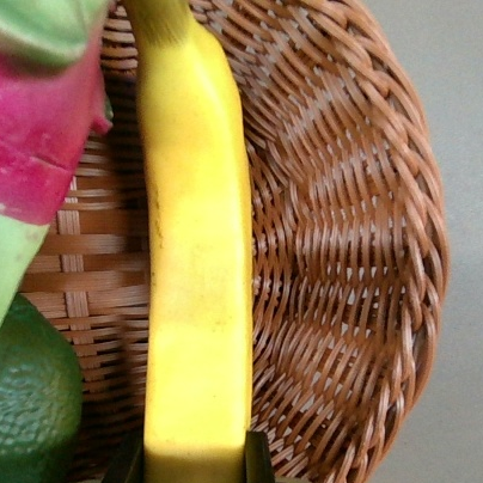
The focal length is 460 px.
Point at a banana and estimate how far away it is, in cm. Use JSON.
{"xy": [196, 299], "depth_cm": 13.4}
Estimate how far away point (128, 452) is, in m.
0.14
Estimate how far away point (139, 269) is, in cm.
18.9
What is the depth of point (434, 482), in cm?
25.2
